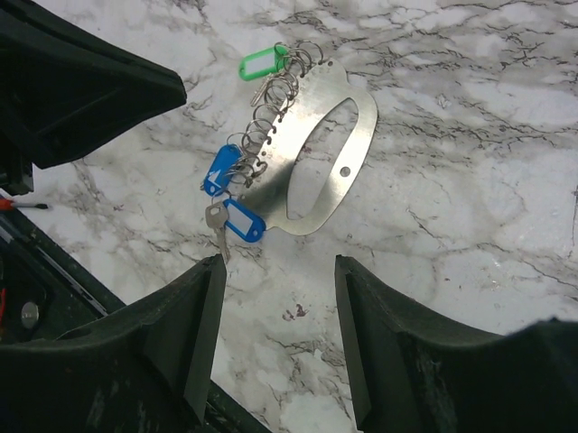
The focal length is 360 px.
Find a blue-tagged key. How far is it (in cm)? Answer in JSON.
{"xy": [244, 221], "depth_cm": 29.6}
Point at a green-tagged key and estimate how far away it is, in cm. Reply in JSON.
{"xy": [265, 62], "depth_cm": 30.6}
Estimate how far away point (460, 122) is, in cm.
23.9
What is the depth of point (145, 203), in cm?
34.6
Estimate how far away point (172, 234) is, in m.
0.328
